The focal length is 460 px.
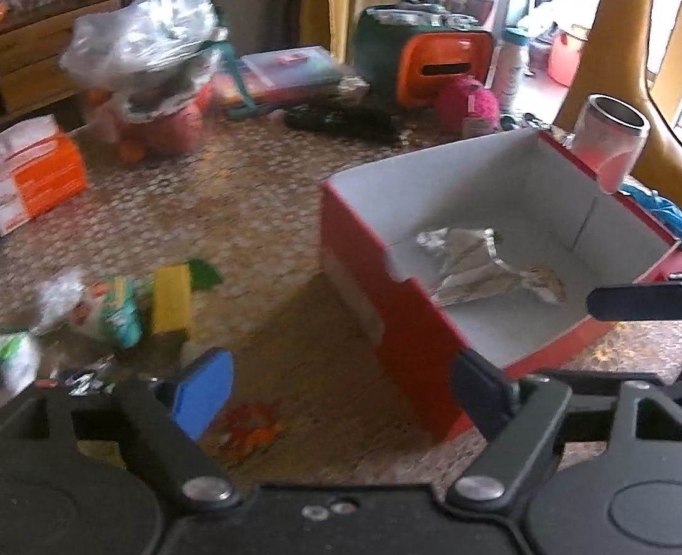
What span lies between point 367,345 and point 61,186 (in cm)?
40.1

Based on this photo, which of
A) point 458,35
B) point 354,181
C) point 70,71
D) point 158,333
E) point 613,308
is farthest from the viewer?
point 458,35

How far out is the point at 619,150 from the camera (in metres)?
0.48

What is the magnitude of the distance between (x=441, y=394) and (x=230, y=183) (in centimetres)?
36.3

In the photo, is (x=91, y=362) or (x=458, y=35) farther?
(x=458, y=35)

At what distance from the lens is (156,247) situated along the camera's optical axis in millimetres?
459

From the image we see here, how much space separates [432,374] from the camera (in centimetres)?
31.7

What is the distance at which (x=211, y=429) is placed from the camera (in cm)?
33.3

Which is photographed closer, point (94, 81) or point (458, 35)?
point (94, 81)

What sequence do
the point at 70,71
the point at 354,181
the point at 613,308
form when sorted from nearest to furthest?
1. the point at 613,308
2. the point at 354,181
3. the point at 70,71

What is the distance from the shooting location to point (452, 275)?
0.42m

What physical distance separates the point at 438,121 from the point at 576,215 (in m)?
0.29

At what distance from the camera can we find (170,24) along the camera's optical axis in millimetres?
471

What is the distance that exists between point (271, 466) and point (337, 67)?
0.60 meters

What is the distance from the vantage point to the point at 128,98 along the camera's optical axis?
50.1cm

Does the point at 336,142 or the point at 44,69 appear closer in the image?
the point at 336,142

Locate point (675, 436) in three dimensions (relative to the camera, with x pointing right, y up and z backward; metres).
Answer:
(0.062, -0.031, -0.066)

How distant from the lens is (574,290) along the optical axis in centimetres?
45.2

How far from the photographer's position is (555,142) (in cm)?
46.0

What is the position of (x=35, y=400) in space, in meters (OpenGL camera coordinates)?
(-0.067, -0.028, -0.083)

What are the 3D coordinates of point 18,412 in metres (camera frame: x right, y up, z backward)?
(-0.067, -0.029, -0.076)

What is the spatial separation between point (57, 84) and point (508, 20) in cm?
234.9

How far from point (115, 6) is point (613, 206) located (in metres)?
1.65
